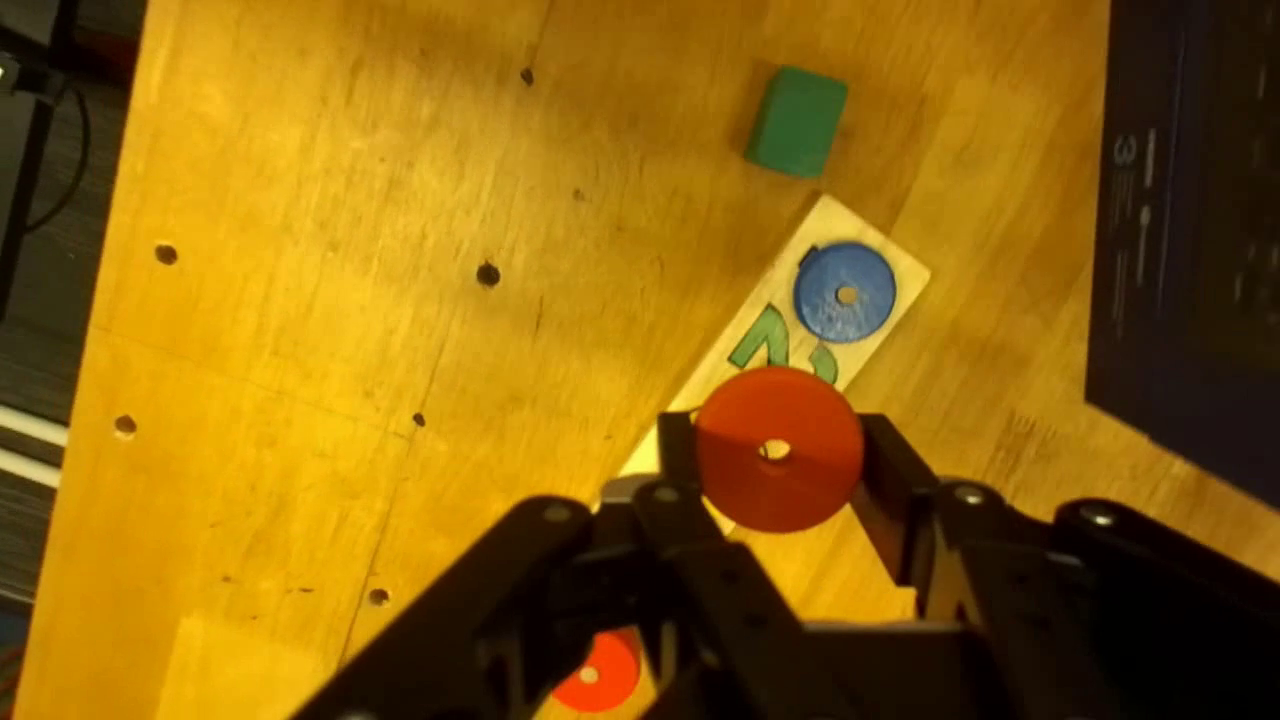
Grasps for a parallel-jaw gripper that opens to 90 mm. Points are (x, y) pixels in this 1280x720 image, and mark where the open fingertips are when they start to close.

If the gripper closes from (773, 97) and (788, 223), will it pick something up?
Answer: No

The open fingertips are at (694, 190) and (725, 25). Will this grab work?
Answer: No

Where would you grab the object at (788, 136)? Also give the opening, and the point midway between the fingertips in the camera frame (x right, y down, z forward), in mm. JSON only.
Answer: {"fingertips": [[727, 110], [848, 144]], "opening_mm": 47, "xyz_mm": [54, -87, 271]}

